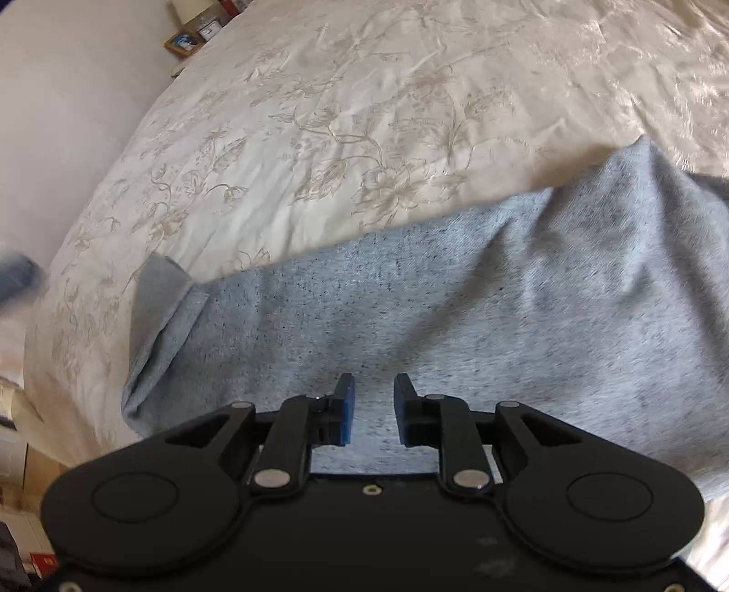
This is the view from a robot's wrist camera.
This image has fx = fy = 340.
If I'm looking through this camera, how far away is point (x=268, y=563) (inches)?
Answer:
Roughly 1.5 in
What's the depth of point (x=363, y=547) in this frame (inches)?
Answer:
Roughly 1.7 in
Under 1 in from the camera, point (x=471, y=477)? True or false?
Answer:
False
